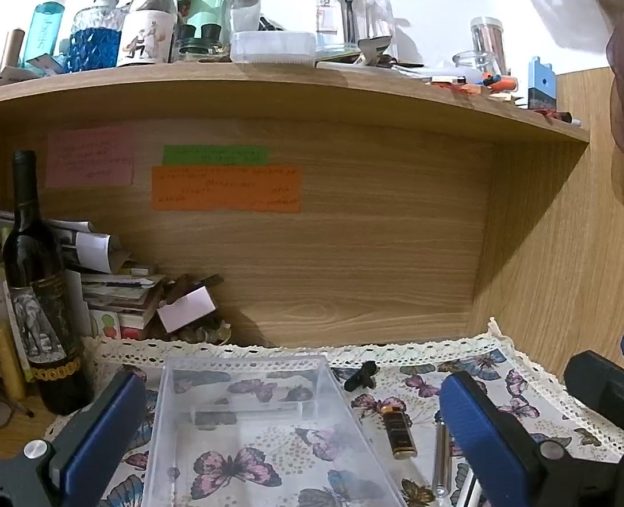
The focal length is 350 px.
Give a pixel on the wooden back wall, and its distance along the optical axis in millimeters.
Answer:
(351, 248), 521 millimeters

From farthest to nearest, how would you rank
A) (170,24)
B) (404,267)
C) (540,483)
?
(404,267), (170,24), (540,483)

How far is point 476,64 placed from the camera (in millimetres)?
380

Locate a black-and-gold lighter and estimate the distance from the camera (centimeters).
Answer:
(397, 429), 33.1 centimeters

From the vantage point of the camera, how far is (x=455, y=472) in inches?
10.79

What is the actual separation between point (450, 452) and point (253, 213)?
0.39 metres

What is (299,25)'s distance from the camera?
432 mm

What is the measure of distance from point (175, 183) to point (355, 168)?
252 millimetres

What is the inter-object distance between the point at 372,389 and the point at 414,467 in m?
0.14

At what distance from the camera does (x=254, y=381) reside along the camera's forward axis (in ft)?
1.09

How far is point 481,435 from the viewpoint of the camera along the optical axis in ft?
0.26

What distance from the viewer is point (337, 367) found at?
454 mm

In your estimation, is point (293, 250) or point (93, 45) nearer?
point (93, 45)

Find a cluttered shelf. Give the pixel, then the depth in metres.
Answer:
(236, 87), 0.268 metres

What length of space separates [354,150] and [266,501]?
0.44 metres

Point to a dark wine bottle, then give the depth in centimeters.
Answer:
(43, 305), 27.4 centimeters

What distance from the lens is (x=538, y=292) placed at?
413 millimetres

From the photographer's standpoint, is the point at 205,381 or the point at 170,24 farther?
the point at 205,381

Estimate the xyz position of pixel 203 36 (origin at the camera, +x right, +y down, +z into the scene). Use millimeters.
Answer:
(-111, -231, 310)

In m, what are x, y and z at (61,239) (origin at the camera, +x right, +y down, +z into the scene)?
(-0.275, -0.019, 0.320)

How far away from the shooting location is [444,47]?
1.601ft

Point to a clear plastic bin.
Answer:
[270,454]
